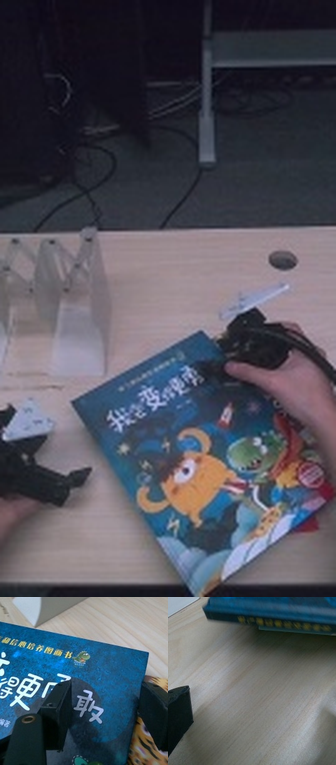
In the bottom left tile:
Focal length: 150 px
From the lens, the blue book at column 30, row 667 is about 0.127 m away.
Of the point at column 108, row 721 and the point at column 4, row 660, nearest the camera position is the point at column 108, row 721.
For the point at column 61, row 672 versus the point at column 69, row 705, the deeper object is the point at column 61, row 672.
Between the point at column 160, row 681 and the point at column 37, row 638, the one closer to the camera is the point at column 160, row 681.
The point at column 140, row 677 has a depth from the camera of 0.107 m.
The real-world distance between the point at column 69, row 705 and the point at column 61, row 672 is approximately 0.038 m.
A string stretched from the point at column 140, row 677 to the blue book at column 30, row 667 would measure 0.087 m.
